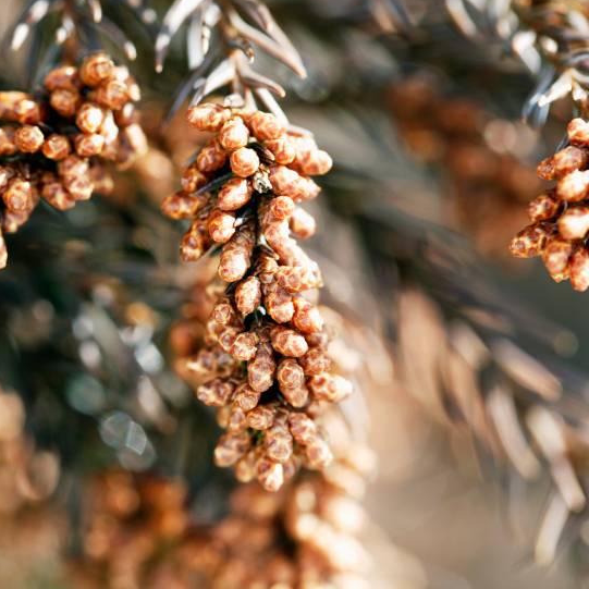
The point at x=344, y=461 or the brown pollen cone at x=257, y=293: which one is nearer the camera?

the brown pollen cone at x=257, y=293

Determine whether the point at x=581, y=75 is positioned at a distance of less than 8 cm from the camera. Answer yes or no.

no

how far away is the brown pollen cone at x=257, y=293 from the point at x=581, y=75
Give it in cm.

approx. 4.3 cm

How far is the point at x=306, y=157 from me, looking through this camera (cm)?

approx. 12.3 cm

